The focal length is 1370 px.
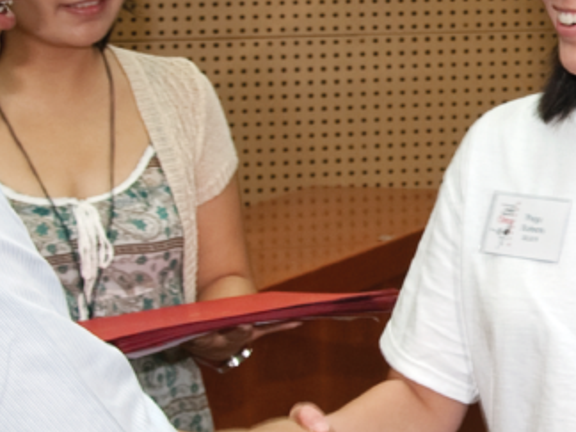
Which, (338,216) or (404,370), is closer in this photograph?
(404,370)

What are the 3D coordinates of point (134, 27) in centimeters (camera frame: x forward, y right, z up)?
(417, -45, 56)

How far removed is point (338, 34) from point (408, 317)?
2508mm

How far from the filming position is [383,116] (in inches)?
172

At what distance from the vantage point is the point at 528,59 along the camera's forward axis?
4.40m

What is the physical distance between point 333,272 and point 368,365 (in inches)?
16.2

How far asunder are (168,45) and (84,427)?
9.72 ft

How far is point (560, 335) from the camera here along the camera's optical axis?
1676 mm

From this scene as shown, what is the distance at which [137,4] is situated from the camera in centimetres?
418

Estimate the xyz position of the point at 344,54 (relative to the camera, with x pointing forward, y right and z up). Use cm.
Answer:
(431, 17, 51)

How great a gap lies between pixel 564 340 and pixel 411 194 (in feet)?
7.96

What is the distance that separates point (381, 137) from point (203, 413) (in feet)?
6.44

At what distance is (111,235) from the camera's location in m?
2.46

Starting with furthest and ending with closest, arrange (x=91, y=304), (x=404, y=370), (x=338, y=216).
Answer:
1. (x=338, y=216)
2. (x=91, y=304)
3. (x=404, y=370)

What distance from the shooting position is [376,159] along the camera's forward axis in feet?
14.3

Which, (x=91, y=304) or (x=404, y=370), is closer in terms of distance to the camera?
(x=404, y=370)

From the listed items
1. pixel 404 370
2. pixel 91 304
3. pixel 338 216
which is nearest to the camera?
pixel 404 370

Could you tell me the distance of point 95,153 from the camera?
2523mm

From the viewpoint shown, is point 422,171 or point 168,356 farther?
point 422,171

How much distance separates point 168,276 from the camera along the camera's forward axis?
2.52 meters

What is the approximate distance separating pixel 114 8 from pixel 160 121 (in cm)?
22

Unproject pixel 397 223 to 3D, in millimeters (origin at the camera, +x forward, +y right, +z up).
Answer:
(3603, 286, -19)

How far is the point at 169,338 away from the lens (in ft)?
6.65
